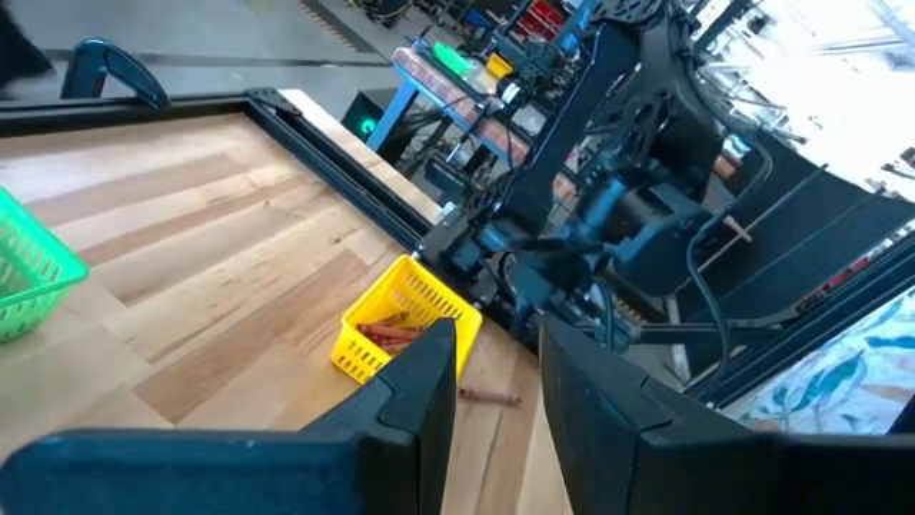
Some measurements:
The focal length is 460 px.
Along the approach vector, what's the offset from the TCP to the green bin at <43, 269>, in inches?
6.5 in.
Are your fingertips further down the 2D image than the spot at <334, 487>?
No.
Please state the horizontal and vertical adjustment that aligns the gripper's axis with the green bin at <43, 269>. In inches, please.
Left: 10.5 in; down: 1.8 in.
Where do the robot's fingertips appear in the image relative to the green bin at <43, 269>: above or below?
Below.
